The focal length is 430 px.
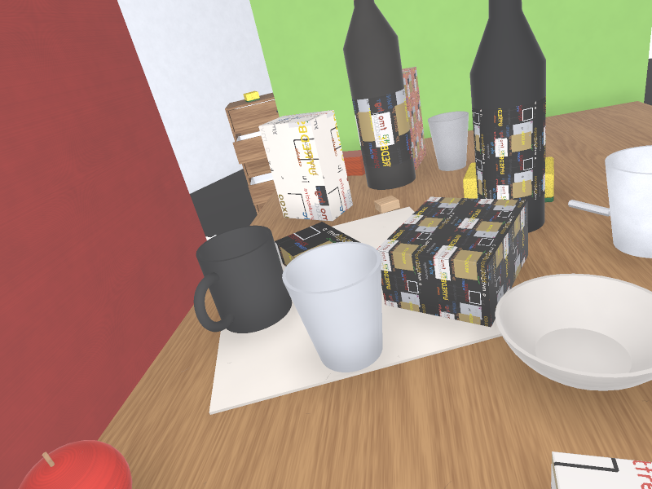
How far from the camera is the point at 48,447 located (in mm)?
663

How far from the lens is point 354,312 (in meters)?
0.326

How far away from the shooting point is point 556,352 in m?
0.330

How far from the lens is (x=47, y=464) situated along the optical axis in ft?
0.860

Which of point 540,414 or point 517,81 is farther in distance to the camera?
point 517,81

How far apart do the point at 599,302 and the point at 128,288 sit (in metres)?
0.830

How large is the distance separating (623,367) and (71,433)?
2.569 ft

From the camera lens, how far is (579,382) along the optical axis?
27.1 cm

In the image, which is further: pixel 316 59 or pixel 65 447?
pixel 316 59

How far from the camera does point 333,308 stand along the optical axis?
1.049 feet

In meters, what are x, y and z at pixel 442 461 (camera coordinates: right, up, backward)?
(0.075, -0.139, -0.274)

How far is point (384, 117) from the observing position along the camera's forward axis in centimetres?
68.6

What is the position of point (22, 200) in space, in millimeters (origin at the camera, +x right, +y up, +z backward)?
(-478, 70, -672)

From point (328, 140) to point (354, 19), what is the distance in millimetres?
192

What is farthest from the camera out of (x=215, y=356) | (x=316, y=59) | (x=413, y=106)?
(x=316, y=59)

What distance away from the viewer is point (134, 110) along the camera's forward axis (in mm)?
976

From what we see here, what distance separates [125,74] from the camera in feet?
3.160

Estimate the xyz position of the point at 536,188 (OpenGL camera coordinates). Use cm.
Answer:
(24.0, 6.4, -48.7)

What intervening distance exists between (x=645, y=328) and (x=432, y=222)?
0.635ft

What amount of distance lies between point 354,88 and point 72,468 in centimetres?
61.0

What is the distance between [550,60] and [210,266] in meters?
0.843

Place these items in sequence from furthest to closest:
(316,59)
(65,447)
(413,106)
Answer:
(316,59) > (413,106) > (65,447)
